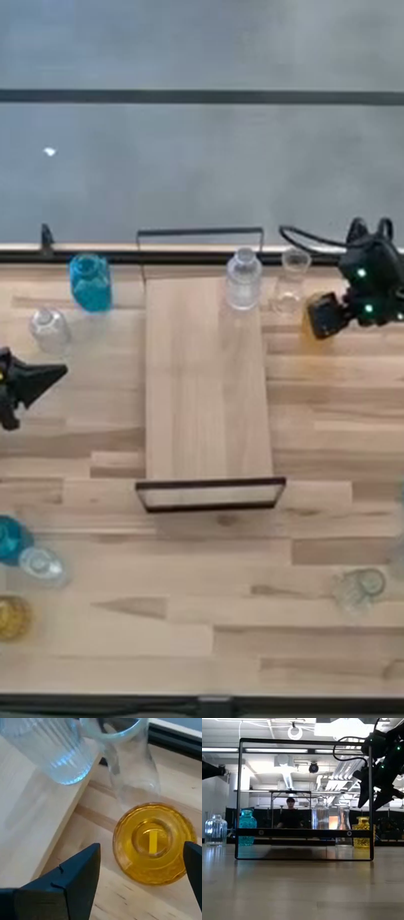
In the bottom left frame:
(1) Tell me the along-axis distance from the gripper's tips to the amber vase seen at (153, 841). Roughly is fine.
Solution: 3 centimeters.
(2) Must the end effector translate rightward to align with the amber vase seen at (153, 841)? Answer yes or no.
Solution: Yes.
